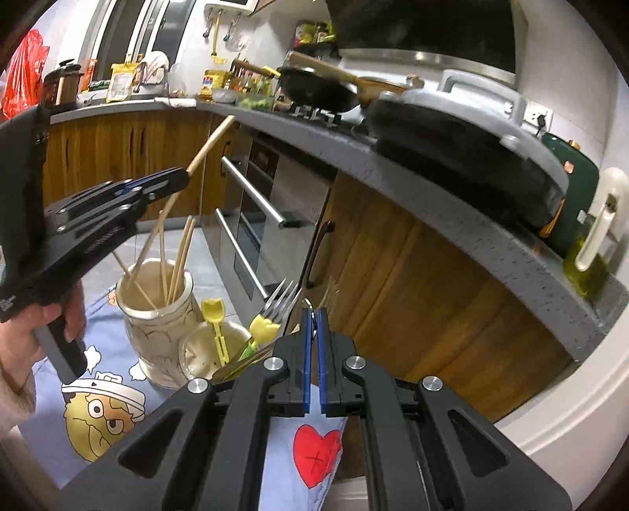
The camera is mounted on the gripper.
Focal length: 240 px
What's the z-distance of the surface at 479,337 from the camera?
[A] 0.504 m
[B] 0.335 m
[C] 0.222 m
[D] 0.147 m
[C]
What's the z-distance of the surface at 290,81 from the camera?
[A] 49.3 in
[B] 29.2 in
[B]
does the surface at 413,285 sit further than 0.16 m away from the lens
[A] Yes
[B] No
[A]
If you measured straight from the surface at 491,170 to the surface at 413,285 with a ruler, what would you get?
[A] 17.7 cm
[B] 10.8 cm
[A]
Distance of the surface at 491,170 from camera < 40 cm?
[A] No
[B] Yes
[B]
